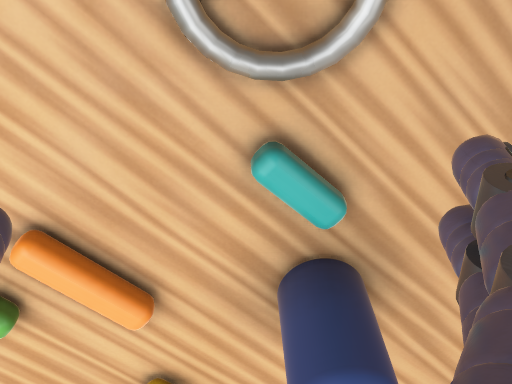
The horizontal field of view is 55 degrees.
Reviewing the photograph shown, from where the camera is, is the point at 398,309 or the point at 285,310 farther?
the point at 398,309

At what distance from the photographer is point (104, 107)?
24.6 centimetres

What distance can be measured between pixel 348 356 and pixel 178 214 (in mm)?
120

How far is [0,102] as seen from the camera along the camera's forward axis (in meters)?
0.243

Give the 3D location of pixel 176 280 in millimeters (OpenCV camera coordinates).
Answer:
(-50, 56, 307)

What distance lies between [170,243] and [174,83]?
0.324ft

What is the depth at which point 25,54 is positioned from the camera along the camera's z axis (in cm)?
23.1

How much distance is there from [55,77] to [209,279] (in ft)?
0.485

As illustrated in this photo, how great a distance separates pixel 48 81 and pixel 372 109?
0.163m

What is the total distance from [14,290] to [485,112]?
0.295 metres

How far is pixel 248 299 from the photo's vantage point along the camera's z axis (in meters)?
0.318

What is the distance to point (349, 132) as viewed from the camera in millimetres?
259

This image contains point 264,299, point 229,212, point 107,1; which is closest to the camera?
point 107,1

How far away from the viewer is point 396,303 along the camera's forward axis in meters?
0.325

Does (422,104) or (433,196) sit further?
(433,196)

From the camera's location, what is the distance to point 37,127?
0.821ft

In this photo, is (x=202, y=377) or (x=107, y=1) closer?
(x=107, y=1)

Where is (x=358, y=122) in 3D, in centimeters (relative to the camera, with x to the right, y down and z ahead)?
(5.4, -3.6, 25.6)

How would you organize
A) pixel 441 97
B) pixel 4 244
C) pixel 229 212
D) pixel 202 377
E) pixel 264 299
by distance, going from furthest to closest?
pixel 202 377, pixel 264 299, pixel 229 212, pixel 441 97, pixel 4 244

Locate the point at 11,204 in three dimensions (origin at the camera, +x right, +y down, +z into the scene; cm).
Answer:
(-13.7, 0.7, 27.3)

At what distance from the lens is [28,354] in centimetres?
33.5

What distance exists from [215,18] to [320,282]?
0.154 meters

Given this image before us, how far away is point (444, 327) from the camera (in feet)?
1.111
